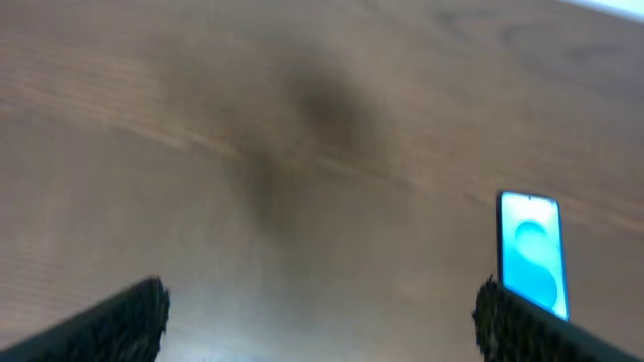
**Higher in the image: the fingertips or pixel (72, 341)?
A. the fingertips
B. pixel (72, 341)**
A.

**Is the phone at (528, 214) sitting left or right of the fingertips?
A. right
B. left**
A.

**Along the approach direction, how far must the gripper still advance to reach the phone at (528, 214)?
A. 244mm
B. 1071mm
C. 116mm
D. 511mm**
A.

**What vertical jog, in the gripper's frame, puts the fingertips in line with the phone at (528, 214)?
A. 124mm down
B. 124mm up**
A.

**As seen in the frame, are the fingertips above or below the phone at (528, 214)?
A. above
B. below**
B.

